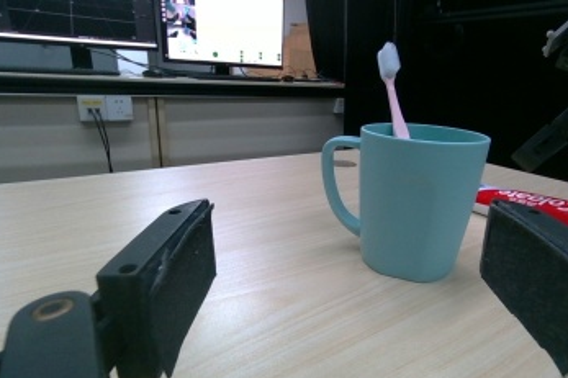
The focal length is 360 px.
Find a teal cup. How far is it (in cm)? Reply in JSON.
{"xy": [419, 175], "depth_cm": 21.9}
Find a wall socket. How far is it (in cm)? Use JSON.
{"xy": [112, 107], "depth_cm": 127.6}
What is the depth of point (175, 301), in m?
0.07
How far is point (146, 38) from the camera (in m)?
1.60
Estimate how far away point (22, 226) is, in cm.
30.3
